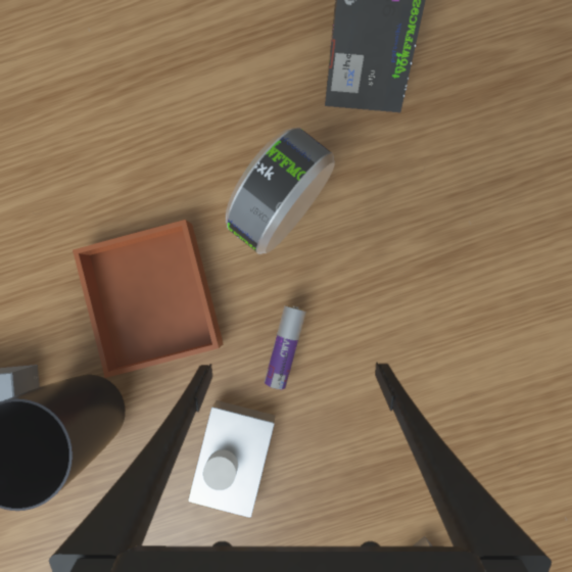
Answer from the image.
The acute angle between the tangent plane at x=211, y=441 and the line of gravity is 90°.
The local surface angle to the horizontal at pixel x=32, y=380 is 90°.
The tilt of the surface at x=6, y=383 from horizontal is 2°.
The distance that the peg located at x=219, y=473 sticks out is 1.1 centimeters.
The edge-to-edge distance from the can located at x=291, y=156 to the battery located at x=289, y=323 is 4.6 centimeters.
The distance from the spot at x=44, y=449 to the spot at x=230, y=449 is 14.7 centimeters.
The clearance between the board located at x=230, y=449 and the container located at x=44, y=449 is 7.0 centimeters.
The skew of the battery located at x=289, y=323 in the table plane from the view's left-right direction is 75°.
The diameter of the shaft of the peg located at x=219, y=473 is 2.6 centimeters.
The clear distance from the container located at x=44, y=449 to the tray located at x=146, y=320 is 0.8 centimeters.
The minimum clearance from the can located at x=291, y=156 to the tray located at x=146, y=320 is 3.9 centimeters.
